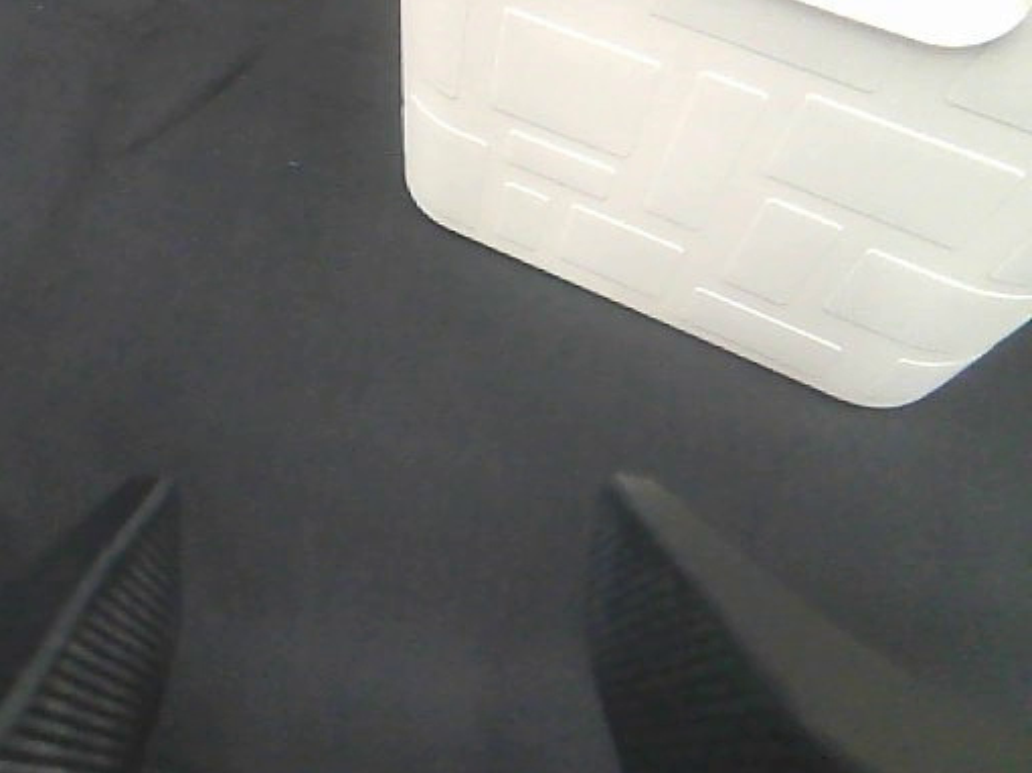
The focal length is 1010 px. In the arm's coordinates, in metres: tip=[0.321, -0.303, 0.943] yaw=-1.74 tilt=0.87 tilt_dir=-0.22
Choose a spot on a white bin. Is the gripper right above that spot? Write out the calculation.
White bin: pixel (709, 140)
Going straight down, the gripper lands at: (322, 732)
Gap right in the picture ≈ 0.100 m
Gap up in the picture ≈ 0.141 m
Picture right, in the arm's axes = (cos(yaw), sin(yaw)) = (cos(-1.74), sin(-1.74)) = (-0.168, -0.986)
Picture up, in the arm's axes = (-sin(yaw), cos(yaw)) = (0.986, -0.168)
Move = gap right · picture right + gap up · picture up = 0.100 · (-0.168, -0.986) + 0.141 · (0.986, -0.168) = (0.122, -0.122) m
Target = tip + move = (0.321, -0.303) + (0.122, -0.122) = (0.443, -0.425) m
Distance to move = √(0.122² + (-0.122)²) = 0.173 m
Lined up (within 0.02 m)? 0.173 ≥ 0.02, so no
